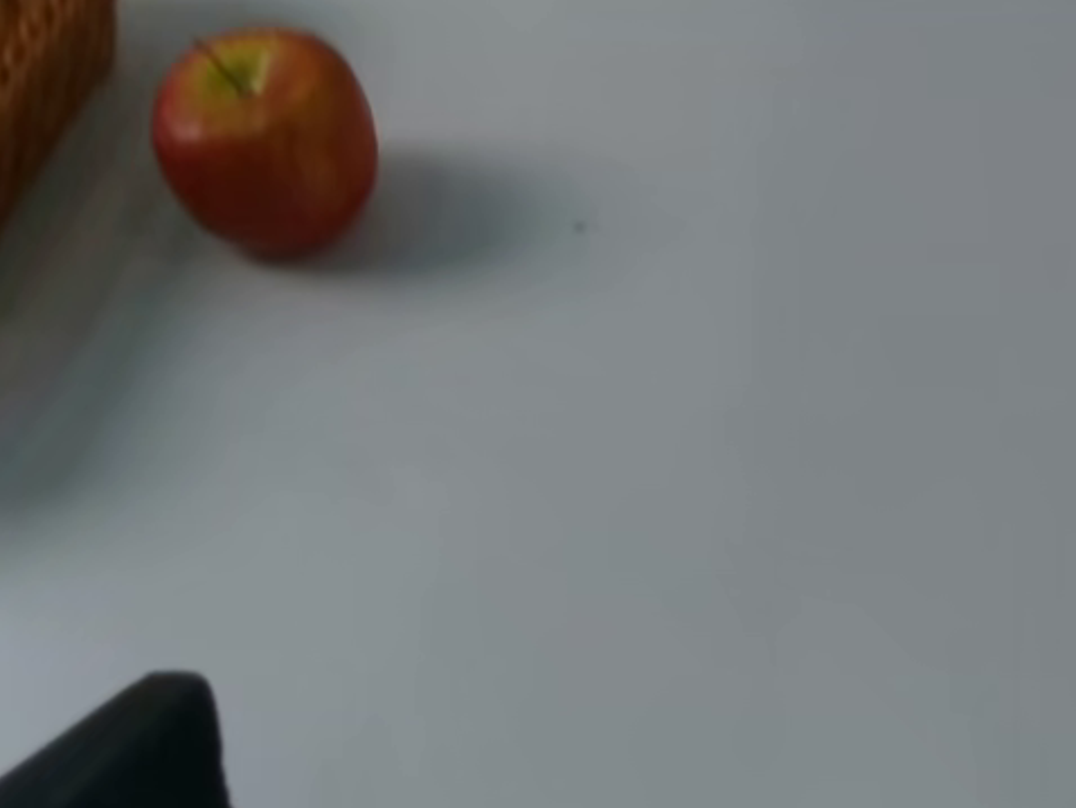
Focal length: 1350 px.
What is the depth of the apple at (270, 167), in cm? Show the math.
True size: about 8.5 cm
Endpoints: (237, 32), (293, 257)
Size in pixels = sqrt((293 - 237)^2 + (257 - 32)^2) = 232 px
Distance from the camera = focal length * true size / size in pixels = 1350 * 8.5 / 232 = 49.5 cm
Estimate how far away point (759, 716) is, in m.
0.404
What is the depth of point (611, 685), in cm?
41.2
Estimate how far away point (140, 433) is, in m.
0.482
